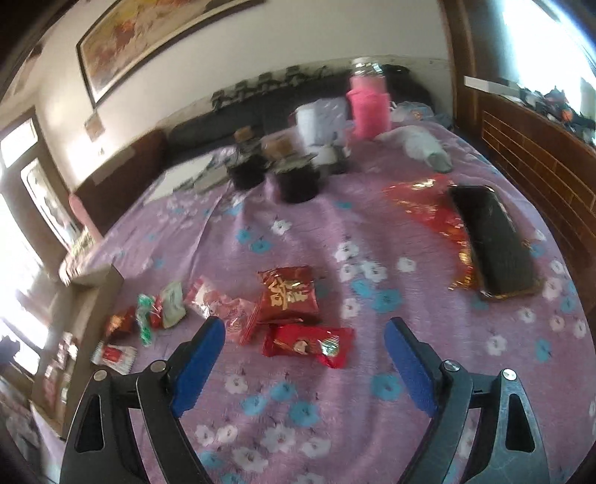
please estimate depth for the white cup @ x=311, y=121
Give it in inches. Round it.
~13 in

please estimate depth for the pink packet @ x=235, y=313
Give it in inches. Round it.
~8 in

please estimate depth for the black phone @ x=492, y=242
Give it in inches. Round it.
~7 in

